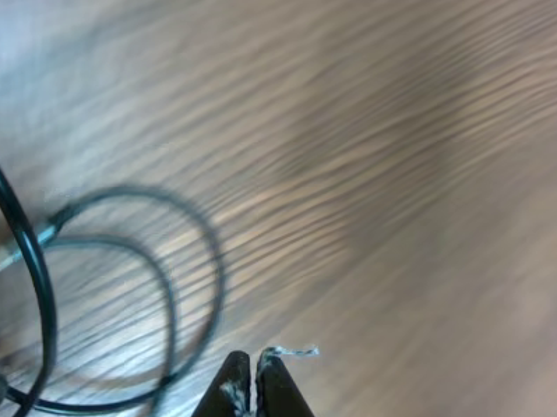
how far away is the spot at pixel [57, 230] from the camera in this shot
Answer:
Roughly 21.1 centimetres
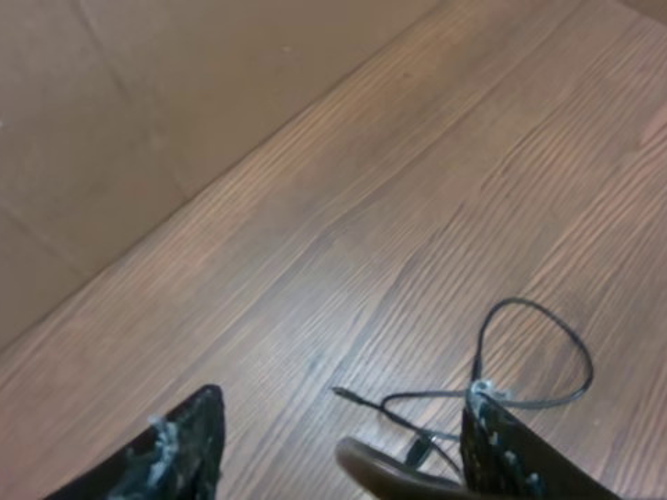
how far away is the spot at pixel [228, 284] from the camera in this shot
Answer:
Roughly 53.1 centimetres
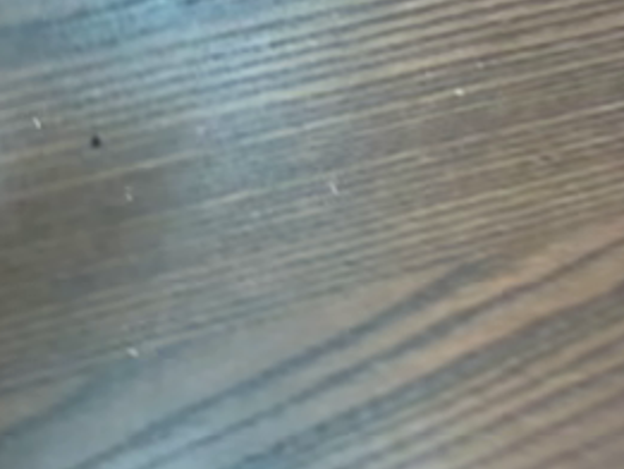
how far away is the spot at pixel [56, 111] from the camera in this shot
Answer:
Roughly 18.9 centimetres
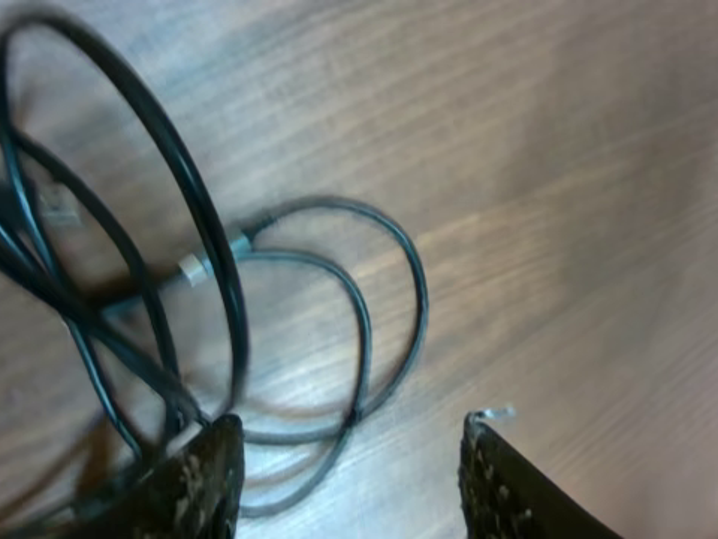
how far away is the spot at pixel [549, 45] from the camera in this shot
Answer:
Roughly 24.6 centimetres
